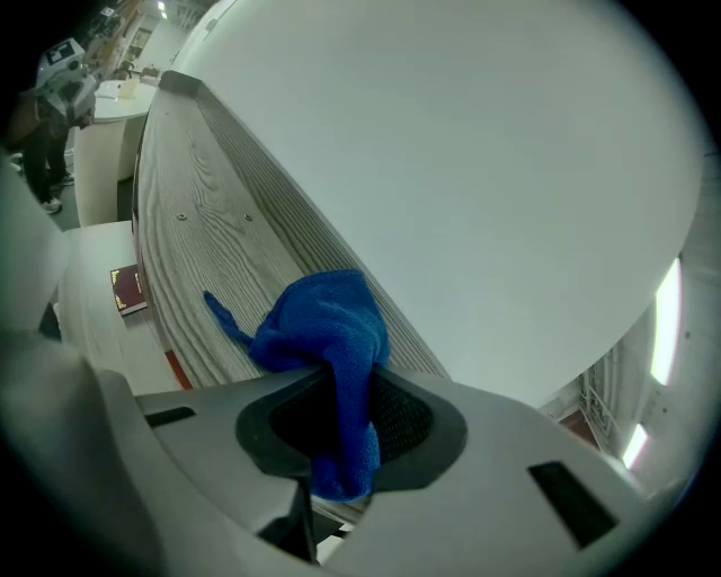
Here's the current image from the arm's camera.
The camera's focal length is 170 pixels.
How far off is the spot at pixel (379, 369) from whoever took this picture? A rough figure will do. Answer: 9 centimetres
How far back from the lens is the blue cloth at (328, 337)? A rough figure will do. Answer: 10 centimetres
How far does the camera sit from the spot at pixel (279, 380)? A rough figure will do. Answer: 7 centimetres
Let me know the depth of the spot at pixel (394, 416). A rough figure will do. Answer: 7 centimetres
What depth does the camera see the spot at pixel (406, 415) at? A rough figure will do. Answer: 6 centimetres
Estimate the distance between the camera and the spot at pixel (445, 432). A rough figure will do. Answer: 4 centimetres
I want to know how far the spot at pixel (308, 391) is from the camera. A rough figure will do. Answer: 7 centimetres
